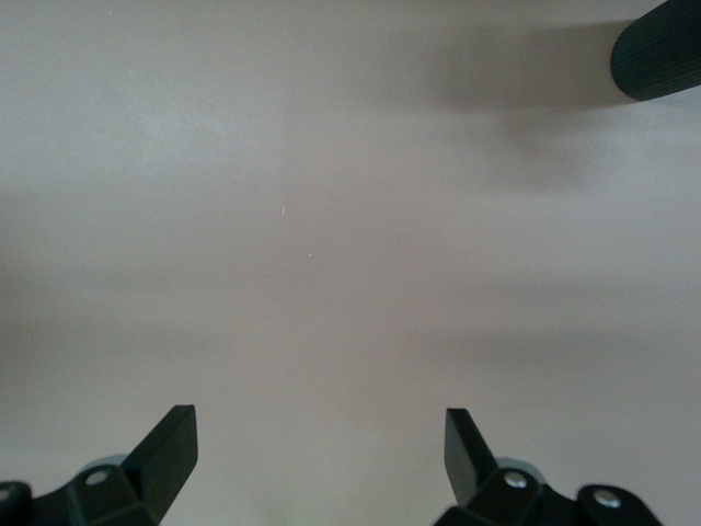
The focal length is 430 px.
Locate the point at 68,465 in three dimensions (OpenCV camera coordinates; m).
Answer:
(-0.430, 0.303, 0.634)

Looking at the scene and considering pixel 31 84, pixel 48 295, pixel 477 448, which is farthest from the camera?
pixel 48 295

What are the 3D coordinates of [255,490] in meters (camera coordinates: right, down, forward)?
(-0.146, 0.338, 0.630)

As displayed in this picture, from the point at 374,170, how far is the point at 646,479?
58.5 cm

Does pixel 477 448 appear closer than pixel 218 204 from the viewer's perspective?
Yes

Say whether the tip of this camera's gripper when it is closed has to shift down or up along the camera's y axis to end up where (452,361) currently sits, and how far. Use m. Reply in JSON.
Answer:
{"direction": "down", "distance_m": 0.073}

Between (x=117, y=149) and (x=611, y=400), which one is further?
(x=611, y=400)

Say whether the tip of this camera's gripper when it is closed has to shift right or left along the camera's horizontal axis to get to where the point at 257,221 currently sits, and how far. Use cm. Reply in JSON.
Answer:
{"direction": "left", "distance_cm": 11.4}

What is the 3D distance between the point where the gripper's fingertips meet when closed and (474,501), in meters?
0.077

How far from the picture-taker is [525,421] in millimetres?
594

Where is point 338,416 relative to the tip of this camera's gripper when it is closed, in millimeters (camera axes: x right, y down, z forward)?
(-10, 157, 440)

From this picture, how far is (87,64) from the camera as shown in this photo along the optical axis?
0.528 metres

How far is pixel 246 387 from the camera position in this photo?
23.63 inches

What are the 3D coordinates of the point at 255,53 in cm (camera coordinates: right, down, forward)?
(-12.0, -26.1, 52.0)

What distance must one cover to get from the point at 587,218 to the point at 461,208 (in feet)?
0.533

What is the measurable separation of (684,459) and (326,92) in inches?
27.68

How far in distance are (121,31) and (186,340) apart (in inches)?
15.94

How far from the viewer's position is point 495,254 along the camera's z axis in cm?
55.4

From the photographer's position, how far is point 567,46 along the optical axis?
506 millimetres

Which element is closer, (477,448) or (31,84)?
(477,448)

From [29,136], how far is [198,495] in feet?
1.828

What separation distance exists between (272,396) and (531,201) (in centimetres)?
44.0

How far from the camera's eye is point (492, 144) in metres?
0.529

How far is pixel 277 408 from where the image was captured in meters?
0.605

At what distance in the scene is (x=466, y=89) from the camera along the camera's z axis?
1.702 feet

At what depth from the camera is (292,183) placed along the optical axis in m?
0.547

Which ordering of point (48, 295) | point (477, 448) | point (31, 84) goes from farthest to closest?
point (48, 295)
point (31, 84)
point (477, 448)
